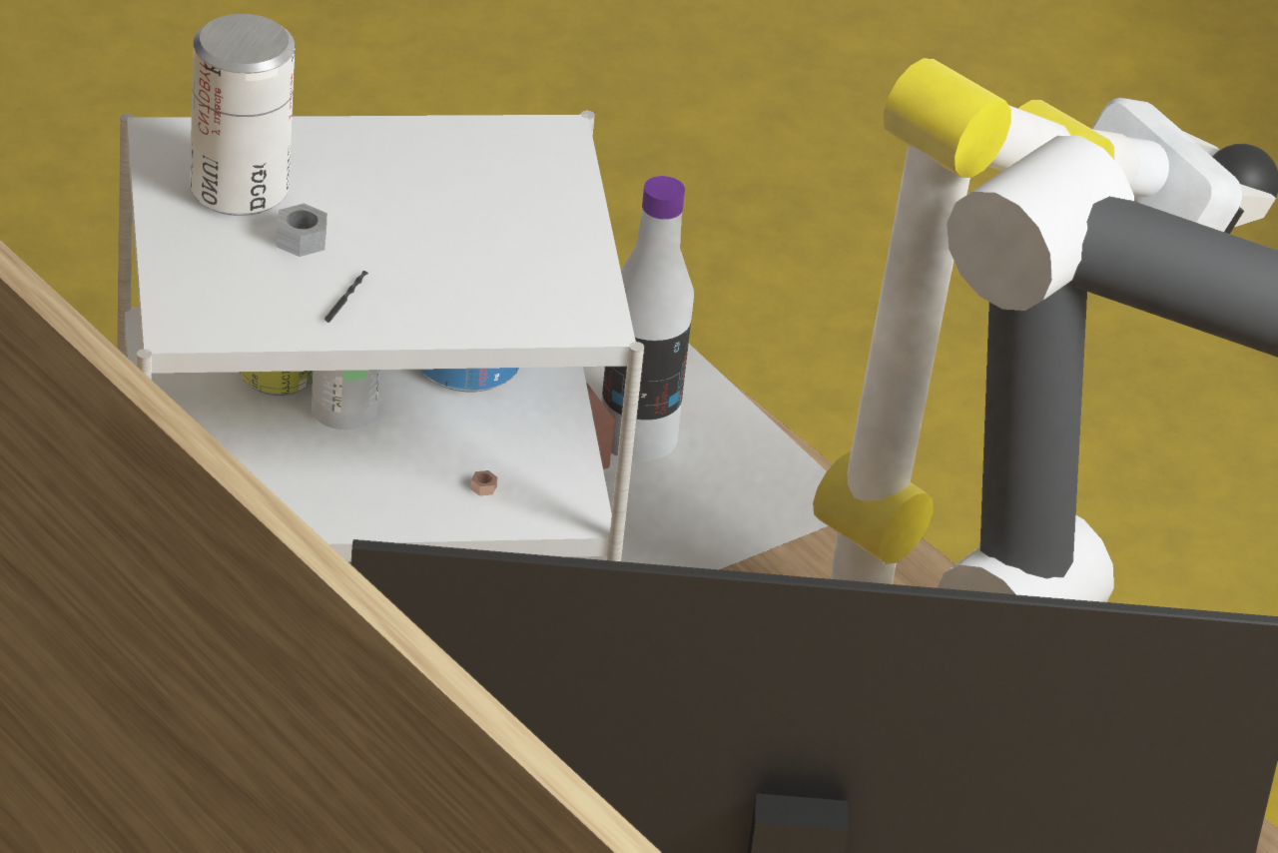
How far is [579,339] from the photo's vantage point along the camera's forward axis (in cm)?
287.1

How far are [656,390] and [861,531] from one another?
27.6 centimetres

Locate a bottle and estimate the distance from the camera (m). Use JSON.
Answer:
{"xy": [655, 324], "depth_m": 3.239}

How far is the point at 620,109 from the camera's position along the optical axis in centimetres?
496.8

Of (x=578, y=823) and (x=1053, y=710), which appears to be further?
(x=1053, y=710)

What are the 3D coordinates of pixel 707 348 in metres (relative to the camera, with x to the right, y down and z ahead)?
(0.072, -0.082, 4.641)

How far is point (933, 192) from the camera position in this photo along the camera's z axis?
290.6 centimetres

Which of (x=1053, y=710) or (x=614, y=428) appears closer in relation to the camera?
(x=1053, y=710)

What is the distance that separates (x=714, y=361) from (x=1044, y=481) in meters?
1.751

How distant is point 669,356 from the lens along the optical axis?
326.3cm

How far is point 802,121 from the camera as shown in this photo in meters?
4.980

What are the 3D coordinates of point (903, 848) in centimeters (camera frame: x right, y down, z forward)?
(15.9, 25.4, 267.0)

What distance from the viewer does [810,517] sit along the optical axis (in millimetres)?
3286

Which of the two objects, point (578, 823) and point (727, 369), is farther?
point (727, 369)

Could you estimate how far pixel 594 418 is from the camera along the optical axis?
328.2 centimetres

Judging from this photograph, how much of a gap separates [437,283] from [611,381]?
405 mm

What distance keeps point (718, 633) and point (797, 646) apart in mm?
47

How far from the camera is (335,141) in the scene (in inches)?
118.86
